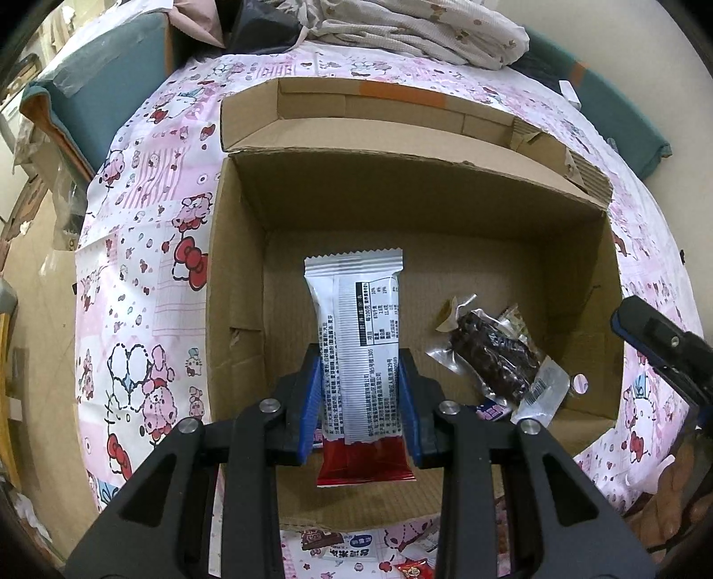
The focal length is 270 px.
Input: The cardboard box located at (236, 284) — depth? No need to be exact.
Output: 13 cm.
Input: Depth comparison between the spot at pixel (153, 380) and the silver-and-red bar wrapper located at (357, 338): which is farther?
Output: The spot at pixel (153, 380).
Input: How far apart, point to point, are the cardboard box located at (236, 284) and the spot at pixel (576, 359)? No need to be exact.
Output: 28 cm.
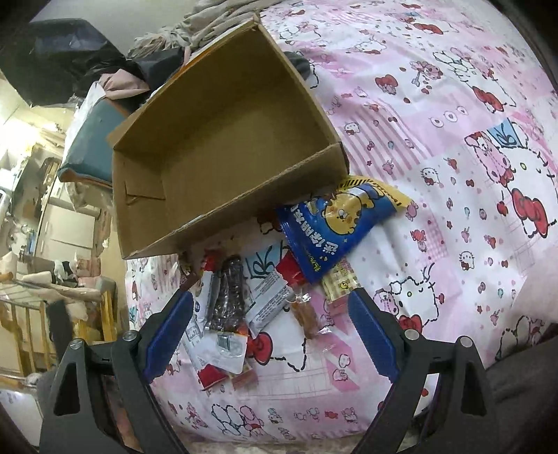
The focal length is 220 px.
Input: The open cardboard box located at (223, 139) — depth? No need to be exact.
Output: 28 cm.
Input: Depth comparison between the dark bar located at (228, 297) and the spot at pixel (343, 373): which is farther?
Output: The dark bar located at (228, 297).
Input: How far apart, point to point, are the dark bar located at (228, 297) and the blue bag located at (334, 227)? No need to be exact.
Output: 14 cm.
